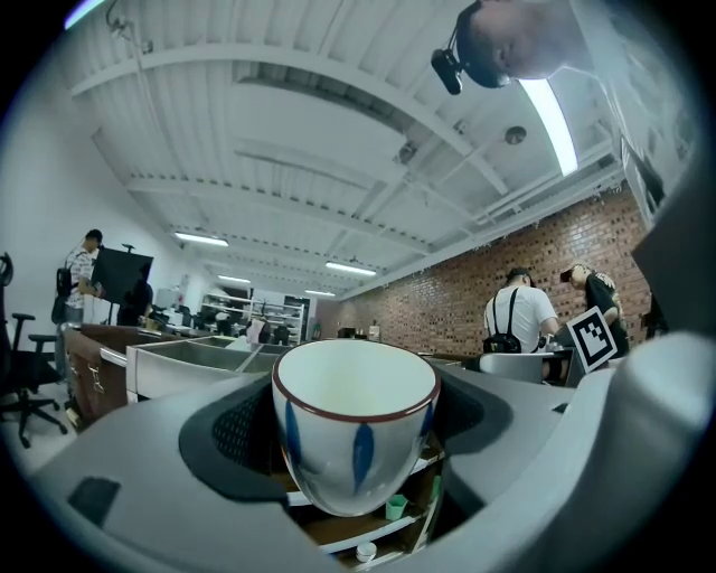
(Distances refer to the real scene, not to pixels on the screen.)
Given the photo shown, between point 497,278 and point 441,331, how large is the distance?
50.61 inches

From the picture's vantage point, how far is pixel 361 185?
1720mm

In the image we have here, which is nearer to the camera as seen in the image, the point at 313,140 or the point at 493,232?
the point at 313,140

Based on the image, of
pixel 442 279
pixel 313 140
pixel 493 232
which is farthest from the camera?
pixel 442 279

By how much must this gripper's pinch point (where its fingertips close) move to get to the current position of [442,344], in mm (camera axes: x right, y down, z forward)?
(1493, 992, 2521)

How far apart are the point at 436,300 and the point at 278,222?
334.5 cm

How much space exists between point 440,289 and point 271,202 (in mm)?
3246

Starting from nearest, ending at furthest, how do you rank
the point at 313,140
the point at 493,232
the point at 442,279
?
the point at 313,140 → the point at 493,232 → the point at 442,279

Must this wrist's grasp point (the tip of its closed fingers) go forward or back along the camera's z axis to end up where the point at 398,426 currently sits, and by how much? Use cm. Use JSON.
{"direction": "back", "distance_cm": 5.8}

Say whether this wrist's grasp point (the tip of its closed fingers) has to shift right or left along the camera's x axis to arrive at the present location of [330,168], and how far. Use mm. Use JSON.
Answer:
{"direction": "left", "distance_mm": 258}

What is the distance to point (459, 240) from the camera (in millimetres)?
2839

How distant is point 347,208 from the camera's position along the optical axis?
100.00 inches

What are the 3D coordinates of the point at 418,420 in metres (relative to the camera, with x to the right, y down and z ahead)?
(0.026, 0.056, 0.055)

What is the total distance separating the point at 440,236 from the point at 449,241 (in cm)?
20.2

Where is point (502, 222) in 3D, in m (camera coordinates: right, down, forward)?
(2.199, -0.919, 1.962)

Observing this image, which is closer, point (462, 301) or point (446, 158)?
point (446, 158)

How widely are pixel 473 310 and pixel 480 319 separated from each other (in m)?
0.18

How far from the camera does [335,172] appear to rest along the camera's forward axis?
1.56 m

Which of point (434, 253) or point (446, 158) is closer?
point (446, 158)

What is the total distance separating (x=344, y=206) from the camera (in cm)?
248.6

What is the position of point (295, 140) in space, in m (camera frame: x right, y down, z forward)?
(-0.509, -1.229, 1.144)

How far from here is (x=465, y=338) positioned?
2.28 meters

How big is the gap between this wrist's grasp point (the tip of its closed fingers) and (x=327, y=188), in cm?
246.3

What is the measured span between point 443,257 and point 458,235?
511mm

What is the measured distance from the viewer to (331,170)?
5.036 feet

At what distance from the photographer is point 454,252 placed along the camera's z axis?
284.3cm

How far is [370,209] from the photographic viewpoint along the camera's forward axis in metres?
2.52
